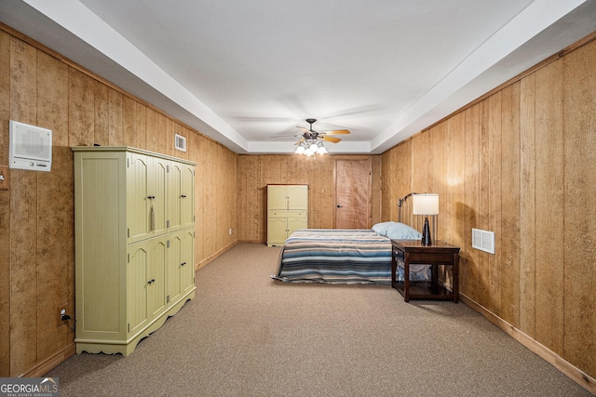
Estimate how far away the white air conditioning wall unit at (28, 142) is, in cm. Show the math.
Edges: (30, 124), (30, 170)
Physical size ≈ 30.6 cm
Apparent size = 170 - 124 = 46 px
Focal length ≈ 290 px
Distance from the camera = focal length * physical size / apparent size = 290 * 30.6 / 46 = 192.9 cm
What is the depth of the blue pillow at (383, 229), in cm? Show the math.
Edges: (390, 221), (380, 235)
Physical size ≈ 29.9 cm
Apparent size = sqrt((390 - 380)^2 + (235 - 221)^2) = 17 px
Distance from the camera = focal length * physical size / apparent size = 290 * 29.9 / 17 = 510.1 cm
